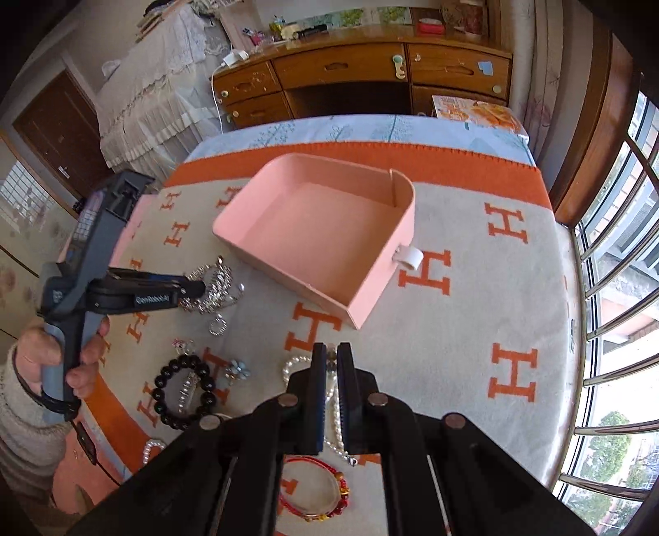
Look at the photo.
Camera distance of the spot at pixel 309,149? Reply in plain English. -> From the viewpoint of this photo, the spot at pixel 309,149 is 33.2 centimetres away.
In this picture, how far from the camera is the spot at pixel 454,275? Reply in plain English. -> The distance from the camera to the spot at pixel 454,275 comes out to 20.3 centimetres.
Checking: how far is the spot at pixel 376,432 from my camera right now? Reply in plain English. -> From the viewpoint of this photo, the spot at pixel 376,432 is 6.9 centimetres away.
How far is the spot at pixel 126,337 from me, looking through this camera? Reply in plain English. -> The scene depth at the spot at pixel 126,337 is 27.4 centimetres.
